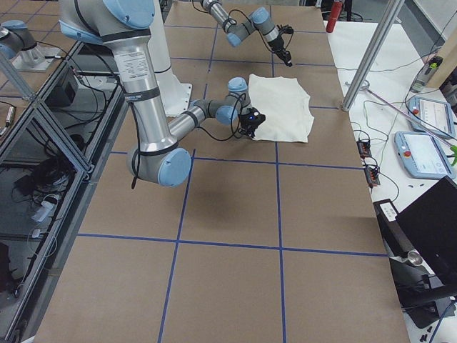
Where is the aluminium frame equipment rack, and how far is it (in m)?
(56, 143), 1.811 m
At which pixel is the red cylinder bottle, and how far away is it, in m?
(335, 11), 1.985 m
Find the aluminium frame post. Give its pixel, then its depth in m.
(390, 13), 1.017 m
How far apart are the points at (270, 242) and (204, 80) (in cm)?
104.7
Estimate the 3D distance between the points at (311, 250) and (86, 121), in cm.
227.7
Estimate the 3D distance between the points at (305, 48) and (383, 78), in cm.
55.9
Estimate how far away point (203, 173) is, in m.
1.21
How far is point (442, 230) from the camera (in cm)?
83.4
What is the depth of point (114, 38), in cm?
58.8
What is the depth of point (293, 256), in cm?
99.3
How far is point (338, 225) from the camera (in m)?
1.06
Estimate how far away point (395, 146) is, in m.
1.43
